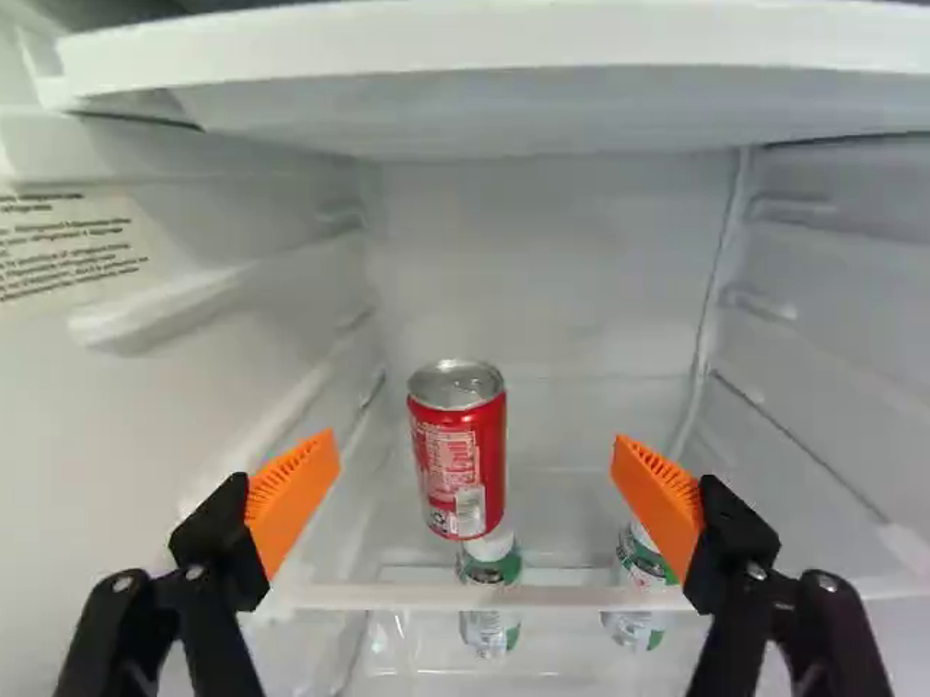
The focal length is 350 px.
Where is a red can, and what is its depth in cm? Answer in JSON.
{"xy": [457, 400], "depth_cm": 18.3}
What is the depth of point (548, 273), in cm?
37.2
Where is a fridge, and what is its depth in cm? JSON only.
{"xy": [647, 206], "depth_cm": 34.2}
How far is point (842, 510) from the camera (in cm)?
24.9
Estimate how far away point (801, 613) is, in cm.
9.6
